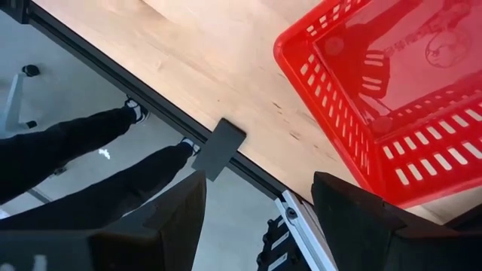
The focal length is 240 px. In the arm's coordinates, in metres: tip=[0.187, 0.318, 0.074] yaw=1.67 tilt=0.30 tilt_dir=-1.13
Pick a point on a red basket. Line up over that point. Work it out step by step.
Red basket: pixel (379, 57)
Spot straight below the gripper: (284, 111)
Offset right in the image ≈ 0.056 m
Offset up in the image ≈ 0.042 m
Image right, in the arm's axes = (cos(yaw), sin(yaw)) = (cos(1.67), sin(1.67)) = (-0.099, 0.995)
Image up, in the arm's axes = (-sin(yaw), cos(yaw)) = (-0.995, -0.099)
Move = offset right × image right + offset up × image up = 0.056 × (-0.099, 0.995) + 0.042 × (-0.995, -0.099) = (-0.047, 0.052) m
New position = tip + move = (0.187, 0.318) + (-0.047, 0.052) = (0.140, 0.370) m
Length of the move = √((-0.047)² + 0.052²) = 0.070 m
Lined up before moving (within 0.02 m)? 0.070 ≥ 0.02, so no
